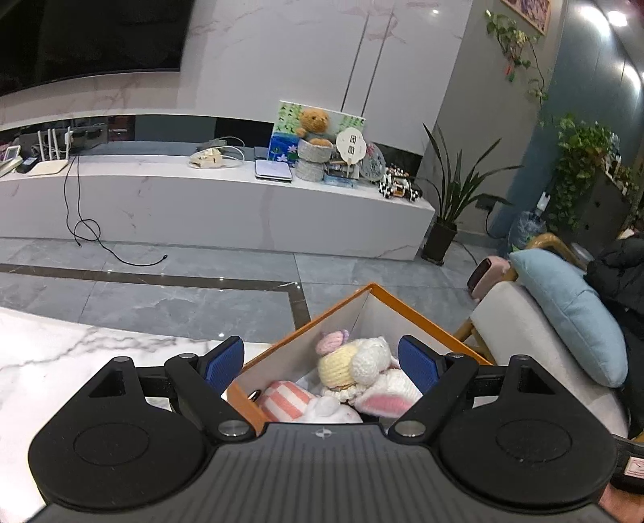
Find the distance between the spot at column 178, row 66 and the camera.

83.8 centimeters

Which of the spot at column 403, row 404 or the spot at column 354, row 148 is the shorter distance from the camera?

the spot at column 403, row 404

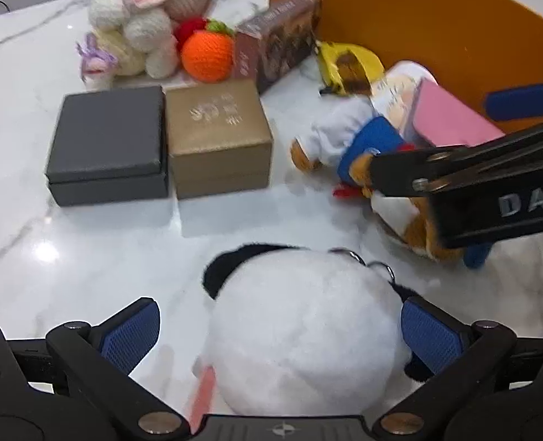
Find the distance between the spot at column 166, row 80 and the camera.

31.1 centimeters

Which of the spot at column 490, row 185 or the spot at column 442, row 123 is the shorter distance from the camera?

the spot at column 490, row 185

